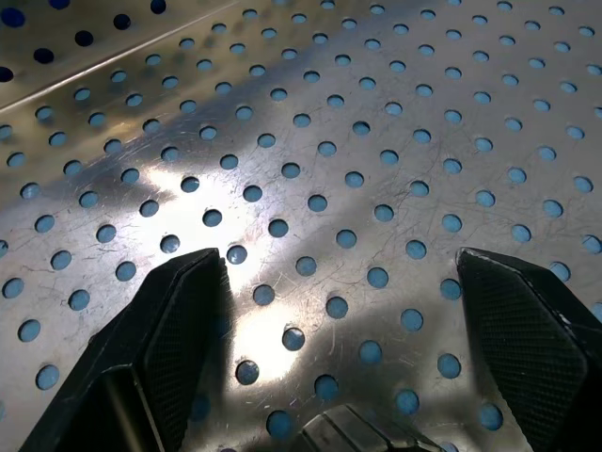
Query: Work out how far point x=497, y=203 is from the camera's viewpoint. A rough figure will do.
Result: ~11 centimetres
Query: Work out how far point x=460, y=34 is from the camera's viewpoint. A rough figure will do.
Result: ~15 centimetres
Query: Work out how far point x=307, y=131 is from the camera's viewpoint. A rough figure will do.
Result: ~13 centimetres
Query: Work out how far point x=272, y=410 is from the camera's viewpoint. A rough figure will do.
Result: ~9 centimetres
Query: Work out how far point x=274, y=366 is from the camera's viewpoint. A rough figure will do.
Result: ~9 centimetres
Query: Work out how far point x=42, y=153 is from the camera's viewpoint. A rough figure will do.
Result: ~12 centimetres
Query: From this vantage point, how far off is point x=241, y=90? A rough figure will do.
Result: ~13 centimetres
